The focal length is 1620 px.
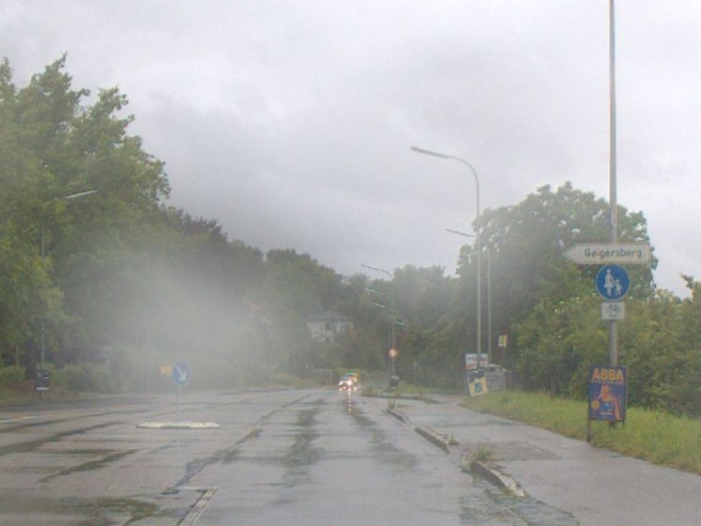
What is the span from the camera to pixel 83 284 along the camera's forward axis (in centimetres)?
7999

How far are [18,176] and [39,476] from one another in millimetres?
37687

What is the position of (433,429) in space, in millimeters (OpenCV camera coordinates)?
(1780, 3431, 34784)

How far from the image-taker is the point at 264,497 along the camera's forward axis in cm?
1829

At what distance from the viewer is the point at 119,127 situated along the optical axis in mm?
78078

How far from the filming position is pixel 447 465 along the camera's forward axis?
24365 mm

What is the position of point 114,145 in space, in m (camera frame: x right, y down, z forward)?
(-11.33, -5.34, 78.07)

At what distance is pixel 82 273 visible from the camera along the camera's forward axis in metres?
79.8

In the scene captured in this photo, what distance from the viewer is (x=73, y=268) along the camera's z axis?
78735 millimetres

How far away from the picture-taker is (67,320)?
230ft

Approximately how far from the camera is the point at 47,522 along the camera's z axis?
15259 millimetres

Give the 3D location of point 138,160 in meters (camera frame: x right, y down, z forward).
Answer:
(-10.47, -4.80, 80.30)

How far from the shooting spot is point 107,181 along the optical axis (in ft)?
257
